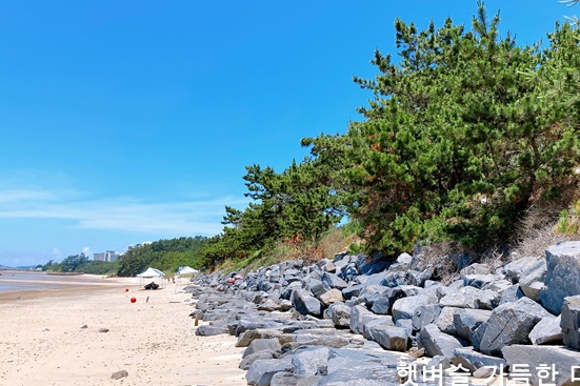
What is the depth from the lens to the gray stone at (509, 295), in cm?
745.3
